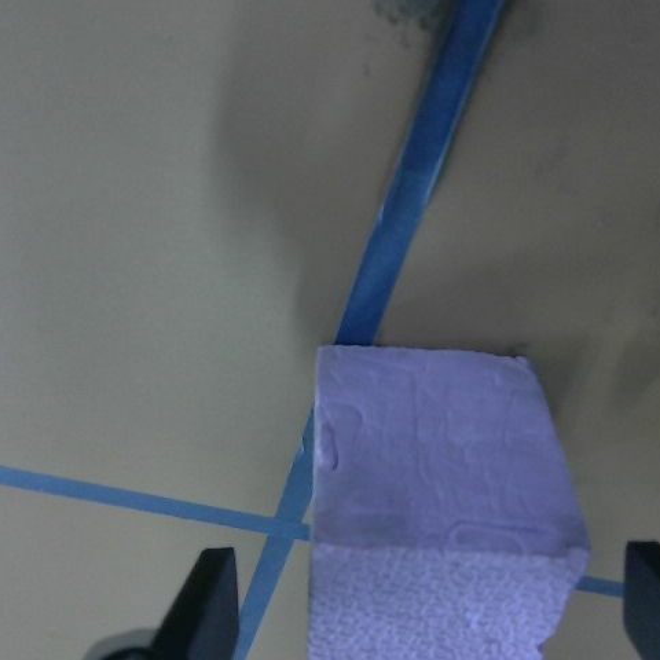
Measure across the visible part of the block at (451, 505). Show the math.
Physical size ≈ 5.7 cm
Endpoints: (313, 502), (579, 508)
Size in the image = √((579 − 313)² + (508 − 502)²) = 266 px
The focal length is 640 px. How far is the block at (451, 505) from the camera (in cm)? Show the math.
Depth = focal length × physical size ÷ size in the image = 640 × 5.7 ÷ 266 = 13.7 cm
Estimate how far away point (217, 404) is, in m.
0.19
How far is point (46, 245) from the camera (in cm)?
15.6
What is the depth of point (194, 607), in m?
0.12
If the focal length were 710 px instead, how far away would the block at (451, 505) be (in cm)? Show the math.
Depth = focal length × physical size ÷ size in the image = 710 × 5.7 ÷ 266 = 15.2 cm
